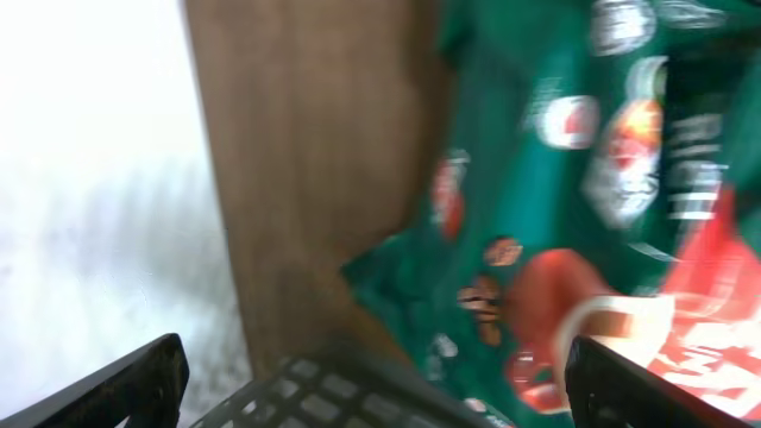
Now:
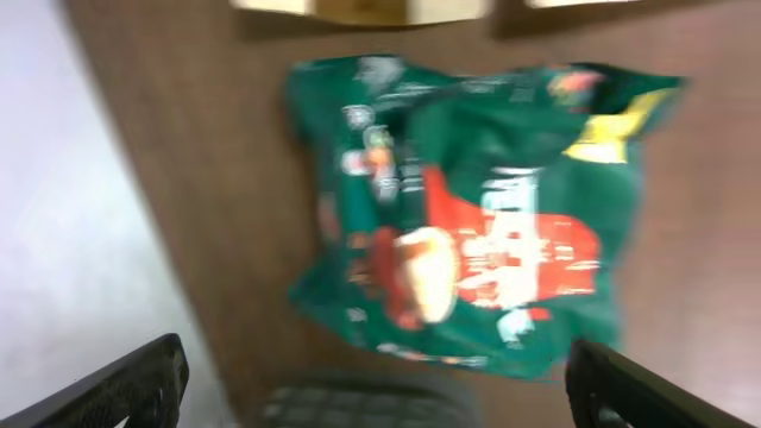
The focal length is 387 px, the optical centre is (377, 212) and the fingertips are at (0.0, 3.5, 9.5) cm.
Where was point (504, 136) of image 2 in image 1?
out of view
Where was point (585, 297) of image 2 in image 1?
out of view
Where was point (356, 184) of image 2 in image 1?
[551, 164]
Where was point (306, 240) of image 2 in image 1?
[397, 208]
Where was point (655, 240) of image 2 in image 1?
out of view
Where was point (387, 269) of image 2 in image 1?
[540, 317]
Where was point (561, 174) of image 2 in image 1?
out of view
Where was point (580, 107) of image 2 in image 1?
out of view
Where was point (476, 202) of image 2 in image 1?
[758, 263]
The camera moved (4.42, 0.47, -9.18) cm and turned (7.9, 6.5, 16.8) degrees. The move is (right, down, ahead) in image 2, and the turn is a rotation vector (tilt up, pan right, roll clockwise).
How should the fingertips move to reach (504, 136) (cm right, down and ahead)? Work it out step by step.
In image 1: out of view, so can't triangulate
Depth by eye ≈ 18.0 cm
Right of the camera = (x − centre x) × depth / focal length = (504 − 377) × 18.0 / 387 = 5.9 cm
Down from the camera = (y − centre y) × depth / focal length = (136 − 212) × 18.0 / 387 = -3.5 cm
From the fingertips = (right, down, depth) − fingertips = (5.9, -3.5, 18.0) − (0.0, 3.5, 9.5) = (5.9, -7.0, 8.5) cm
Between the fingers? no
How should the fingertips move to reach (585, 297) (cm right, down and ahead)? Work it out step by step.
In image 1: out of view, so can't triangulate
Depth by eye ≈ 25.4 cm
Right of the camera = (x − centre x) × depth / focal length = (585 − 377) × 25.4 / 387 = 13.7 cm
Down from the camera = (y − centre y) × depth / focal length = (297 − 212) × 25.4 / 387 = 5.6 cm
From the fingertips = (right, down, depth) − fingertips = (13.7, 5.6, 25.4) − (0.0, 3.5, 9.5) = (13.7, 2.1, 15.9) cm
Between the fingers? no
